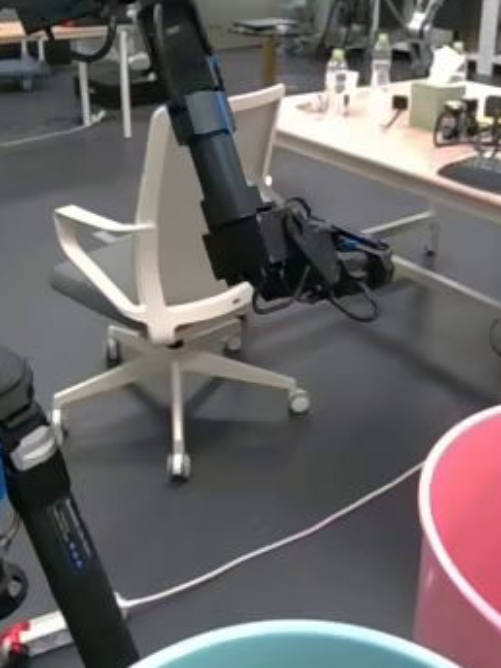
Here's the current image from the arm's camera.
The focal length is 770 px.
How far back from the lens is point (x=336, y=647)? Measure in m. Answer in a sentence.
In this image, the depth of point (x=336, y=647) is roughly 0.258 meters.

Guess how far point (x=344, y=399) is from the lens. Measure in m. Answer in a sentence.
From where the picture was taken, point (x=344, y=399) is about 2.268 meters away.

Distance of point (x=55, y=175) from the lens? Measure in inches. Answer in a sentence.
Along the camera's viewing axis, point (x=55, y=175) is 165.3 inches out.

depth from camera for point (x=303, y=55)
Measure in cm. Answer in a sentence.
The camera sees point (x=303, y=55) at a depth of 731.7 centimeters.

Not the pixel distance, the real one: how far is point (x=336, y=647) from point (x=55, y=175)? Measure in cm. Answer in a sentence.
A straight line from point (x=336, y=647) to point (x=55, y=175) would be 420.7 centimeters long.

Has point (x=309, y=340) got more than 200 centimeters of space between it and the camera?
Yes.

